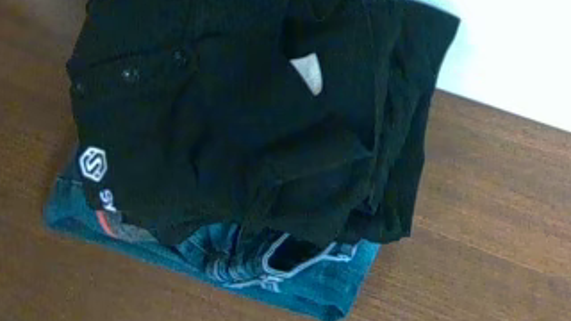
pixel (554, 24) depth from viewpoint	46.3 cm.
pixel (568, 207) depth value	53.8 cm.
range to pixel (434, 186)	54.7 cm.
